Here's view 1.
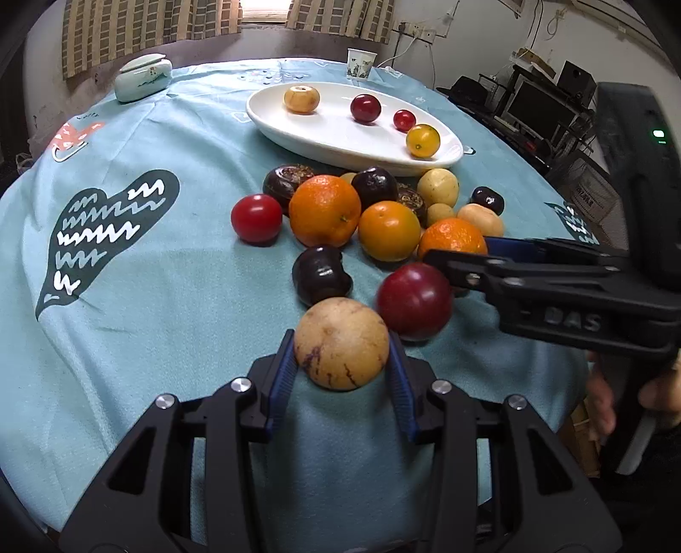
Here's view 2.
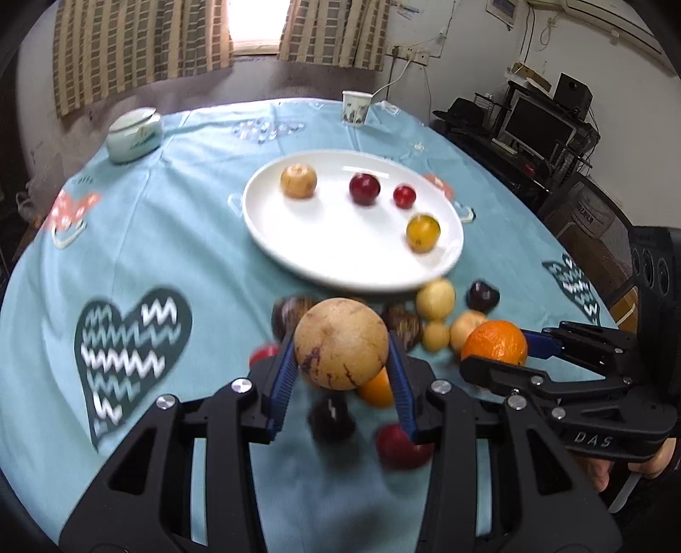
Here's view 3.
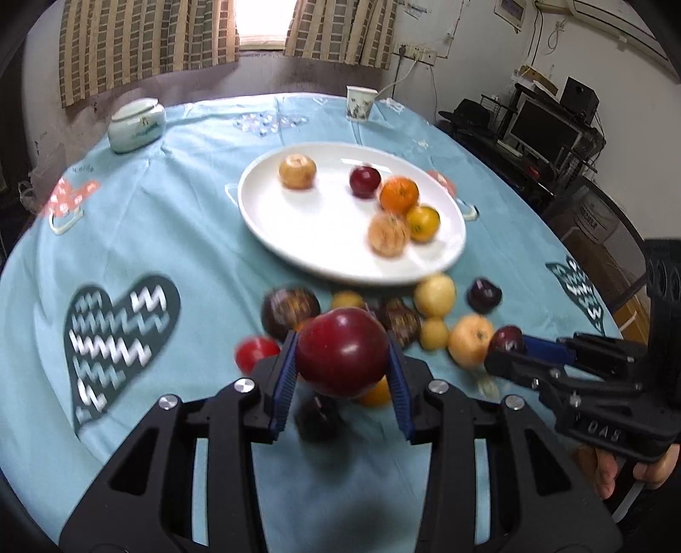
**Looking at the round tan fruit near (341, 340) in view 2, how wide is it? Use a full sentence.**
Edge to edge, the round tan fruit near (341, 340) in view 2 spans 3.9 cm.

